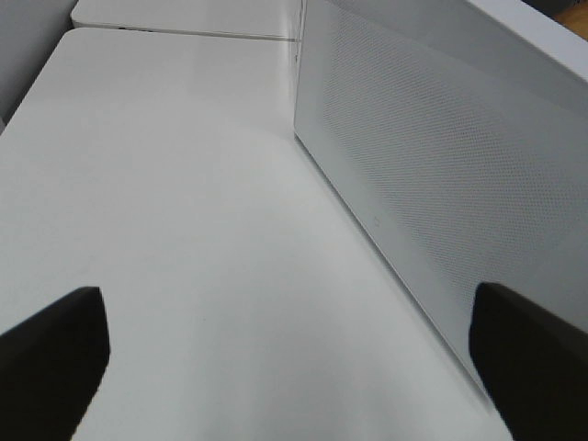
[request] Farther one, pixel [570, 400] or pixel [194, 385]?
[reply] pixel [194, 385]
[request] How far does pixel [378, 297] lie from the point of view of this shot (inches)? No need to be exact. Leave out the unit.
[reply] 15
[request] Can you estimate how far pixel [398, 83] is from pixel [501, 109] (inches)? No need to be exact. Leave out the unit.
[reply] 4
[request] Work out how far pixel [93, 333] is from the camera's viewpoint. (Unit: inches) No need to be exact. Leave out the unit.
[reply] 4
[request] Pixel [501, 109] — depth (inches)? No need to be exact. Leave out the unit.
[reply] 10
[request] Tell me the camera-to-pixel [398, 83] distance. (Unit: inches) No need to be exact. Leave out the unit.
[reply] 13
